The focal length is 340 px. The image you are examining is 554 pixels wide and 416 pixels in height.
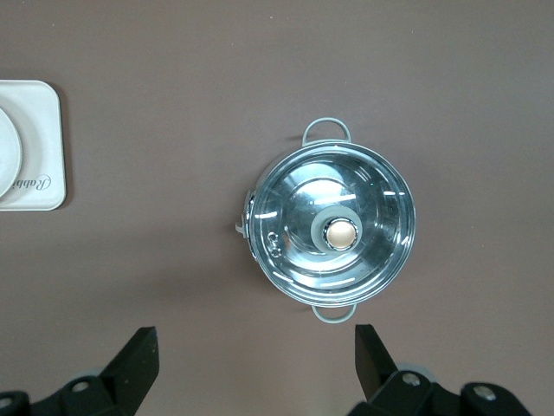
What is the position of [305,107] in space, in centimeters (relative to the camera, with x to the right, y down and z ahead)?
(4.7, -17.9, 58.7)

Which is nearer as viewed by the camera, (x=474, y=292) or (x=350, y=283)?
(x=350, y=283)

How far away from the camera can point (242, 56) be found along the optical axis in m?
0.573

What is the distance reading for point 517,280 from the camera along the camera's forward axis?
2.096 feet

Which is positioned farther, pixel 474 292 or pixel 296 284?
pixel 474 292

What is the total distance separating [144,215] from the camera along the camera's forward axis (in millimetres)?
600

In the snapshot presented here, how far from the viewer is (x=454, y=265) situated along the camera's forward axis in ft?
2.071

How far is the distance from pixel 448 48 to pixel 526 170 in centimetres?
26.7

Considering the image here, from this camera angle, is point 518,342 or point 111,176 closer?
point 111,176

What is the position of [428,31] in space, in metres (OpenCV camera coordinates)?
(0.261, -0.310, 0.579)

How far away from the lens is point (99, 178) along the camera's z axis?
58.9cm

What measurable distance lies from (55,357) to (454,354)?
2.507 feet

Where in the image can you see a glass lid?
[328, 230]

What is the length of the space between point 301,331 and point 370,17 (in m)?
0.577

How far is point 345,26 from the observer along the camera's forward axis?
0.573 metres

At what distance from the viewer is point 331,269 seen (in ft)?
1.788

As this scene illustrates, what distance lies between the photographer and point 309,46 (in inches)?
22.65

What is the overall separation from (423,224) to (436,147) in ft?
0.467
